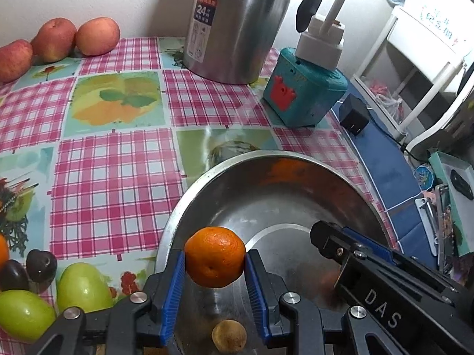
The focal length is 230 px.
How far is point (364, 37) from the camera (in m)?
0.377
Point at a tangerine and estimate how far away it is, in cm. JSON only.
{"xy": [215, 251], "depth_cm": 11.1}
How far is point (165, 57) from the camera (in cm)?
29.2
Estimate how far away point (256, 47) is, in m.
0.246
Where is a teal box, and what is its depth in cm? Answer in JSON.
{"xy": [303, 90], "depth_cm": 21.7}
